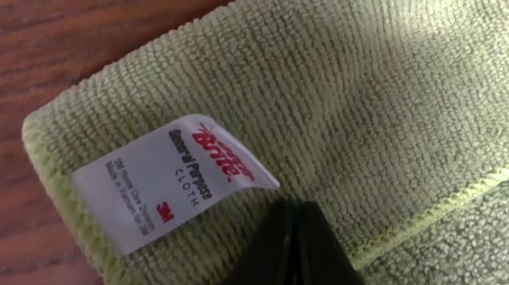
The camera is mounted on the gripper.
**What gripper opening do I need for the small white tag?
A: 0.5 cm
B: 0.2 cm
C: 2.3 cm
D: 1.1 cm**
C: 2.3 cm

**What is the true length of the small white tag, not its size in pixels?
A: 2.7 cm
B: 3.8 cm**
B: 3.8 cm

**What distance separates the small white tag @ column 158, row 180 from the cloth @ column 423, row 77?
A: 0.9 cm
B: 1.8 cm
C: 7.3 cm
D: 3.6 cm**
C: 7.3 cm

**Give me the depth of the small white tag.
A: 40.5 cm
B: 4.0 cm
C: 8.7 cm
D: 18.8 cm**
C: 8.7 cm

